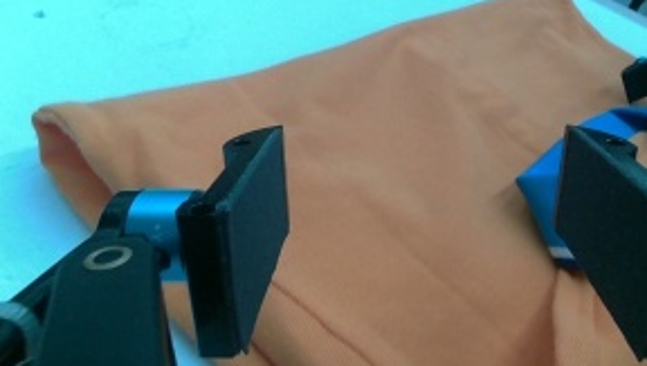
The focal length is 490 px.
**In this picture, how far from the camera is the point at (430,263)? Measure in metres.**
0.191 m

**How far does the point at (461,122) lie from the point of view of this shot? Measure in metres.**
0.277 m

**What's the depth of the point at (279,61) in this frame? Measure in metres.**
0.293 m

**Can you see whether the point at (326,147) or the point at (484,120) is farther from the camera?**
the point at (484,120)

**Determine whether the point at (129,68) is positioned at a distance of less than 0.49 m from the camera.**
yes

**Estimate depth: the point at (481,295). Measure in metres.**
0.184 m

